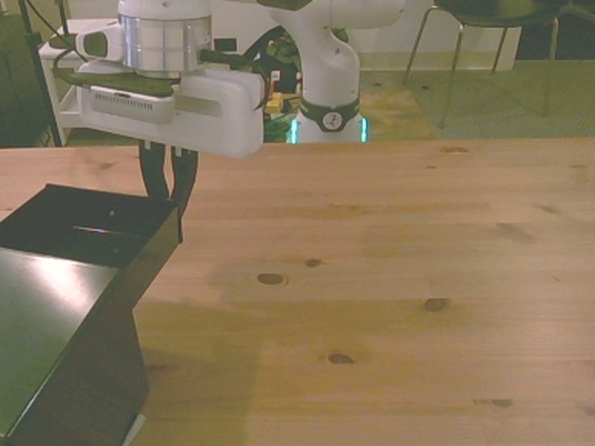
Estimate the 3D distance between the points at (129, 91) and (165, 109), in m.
0.044
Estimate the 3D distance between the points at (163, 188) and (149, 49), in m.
0.166
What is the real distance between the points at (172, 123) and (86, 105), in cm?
10.3
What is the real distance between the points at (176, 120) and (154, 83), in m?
0.041
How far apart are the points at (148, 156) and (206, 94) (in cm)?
10.5
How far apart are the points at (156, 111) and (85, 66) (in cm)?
8.4
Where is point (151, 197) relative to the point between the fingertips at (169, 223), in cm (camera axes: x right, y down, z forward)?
-1.7, -2.8, -1.6
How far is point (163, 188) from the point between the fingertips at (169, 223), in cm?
3.9
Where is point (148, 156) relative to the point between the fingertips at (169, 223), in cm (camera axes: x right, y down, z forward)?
-1.8, -7.1, -3.4
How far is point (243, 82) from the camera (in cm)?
53.8
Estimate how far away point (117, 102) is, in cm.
59.8
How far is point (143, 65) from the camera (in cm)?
53.8
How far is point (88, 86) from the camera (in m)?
0.605
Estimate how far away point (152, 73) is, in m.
0.551
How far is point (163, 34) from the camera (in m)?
0.524
